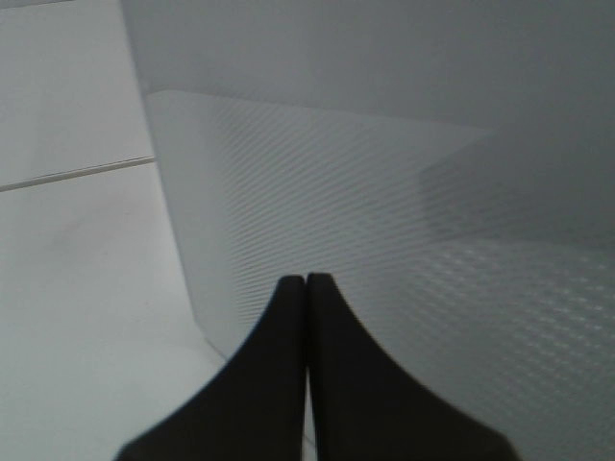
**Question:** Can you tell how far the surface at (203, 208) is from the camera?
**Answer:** Roughly 238 millimetres

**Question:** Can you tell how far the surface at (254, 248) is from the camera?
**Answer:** Roughly 218 millimetres

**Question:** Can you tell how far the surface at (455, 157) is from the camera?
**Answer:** Roughly 120 millimetres

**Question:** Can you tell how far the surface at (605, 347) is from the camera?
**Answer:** Roughly 113 millimetres

